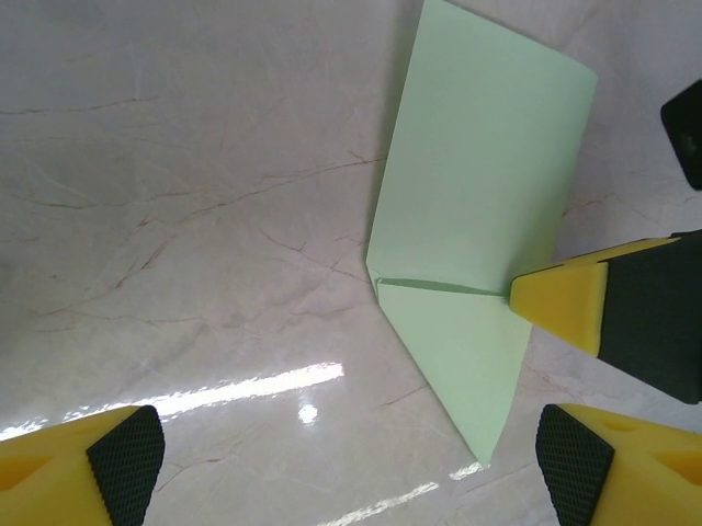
<question>What's the remaining forward stroke to the paper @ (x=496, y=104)?
Options: 0.23m | 0.13m</question>
<answer>0.13m</answer>
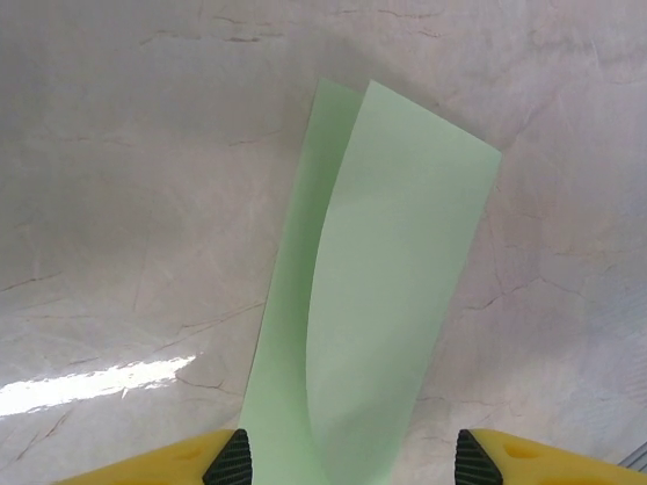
<question>What's the remaining forward stroke to the paper @ (x=358, y=301)?
Options: 0.09m | 0.17m | 0.03m | 0.05m</question>
<answer>0.09m</answer>
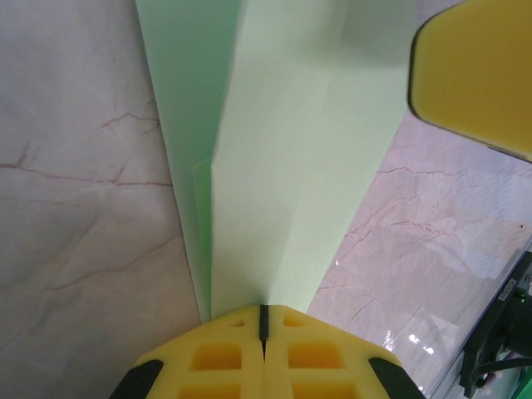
<question>What's the remaining forward stroke to the paper @ (x=314, y=108)?
Options: 0.03m | 0.06m | 0.01m</question>
<answer>0.03m</answer>
